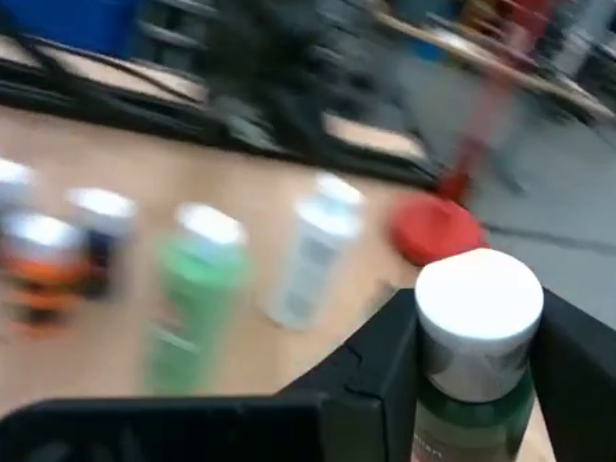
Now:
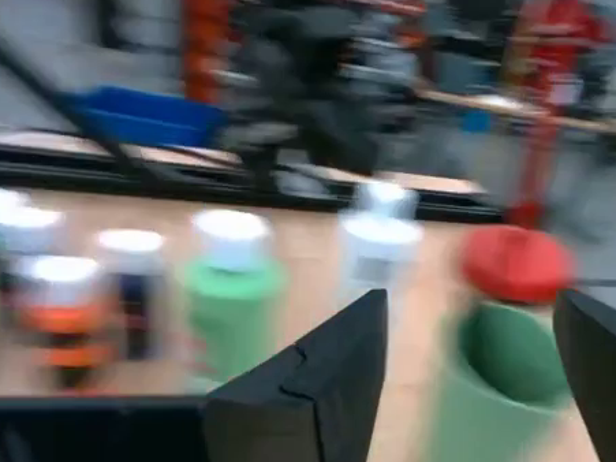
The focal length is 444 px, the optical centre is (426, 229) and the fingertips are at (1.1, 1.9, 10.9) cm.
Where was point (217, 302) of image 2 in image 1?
[194, 286]
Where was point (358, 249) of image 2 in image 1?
[307, 230]
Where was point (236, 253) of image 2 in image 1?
[215, 252]
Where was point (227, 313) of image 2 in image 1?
[200, 294]
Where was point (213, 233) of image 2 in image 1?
[196, 233]
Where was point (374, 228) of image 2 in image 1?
[323, 217]
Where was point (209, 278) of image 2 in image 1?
[188, 264]
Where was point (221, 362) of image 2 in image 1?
[191, 326]
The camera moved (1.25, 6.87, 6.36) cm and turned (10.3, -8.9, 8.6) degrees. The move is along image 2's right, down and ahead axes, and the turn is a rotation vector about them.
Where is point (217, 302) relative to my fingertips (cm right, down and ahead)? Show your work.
In image 1: (194, 286)
Lens distortion: small
With the camera's turn undone = (194, 286) rotated by (-10.3, 8.9, -8.6) degrees = (284, 392)
Disparity in y = 392 - 302 = 90 px
Pixels from centre = 392 - 229 = 163 px
Depth = (focal length * move down - pixels from centre * move ahead) / disparity = (444 * 6.87 - 163 * 6.36) / 90 = (3050.28 - 1036.68) / 90 = 2013.6 / 90 = 22.4 cm
Right of the camera = (x - centre x) * depth / focal length = (217 - 426) * 22.4 / 444 = -10.5 cm
Down from the camera = (y - centre y) * depth / focal length = (302 - 229) * 22.4 / 444 = 3.7 cm
From the fingertips = (right, down, depth) - fingertips = (-10.5, 3.7, 22.4) - (1.1, 1.9, 10.9) = (-11.6, 1.8, 11.5) cm
Between the fingers? no
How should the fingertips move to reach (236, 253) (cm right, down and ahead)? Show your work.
In image 1: (215, 252)
Lens distortion: small
With the camera's turn undone = (215, 252) rotated by (-10.3, 8.9, -8.6) degrees = (301, 356)
Disparity in y = 356 - 253 = 103 px
Pixels from centre = 356 - 229 = 127 px
Depth = (focal length * move down - pixels from centre * move ahead) / disparity = (444 * 6.87 - 127 * 6.36) / 103 = (3050.28 - 807.72) / 103 = 2242.56 / 103 = 21.8 cm
Right of the camera = (x - centre x) * depth / focal length = (236 - 426) * 21.8 / 444 = -9.3 cm
Down from the camera = (y - centre y) * depth / focal length = (253 - 229) * 21.8 / 444 = 1.2 cm
From the fingertips = (right, down, depth) - fingertips = (-9.3, 1.2, 21.8) - (1.1, 1.9, 10.9) = (-10.4, -0.7, 10.9) cm
Between the fingers? no
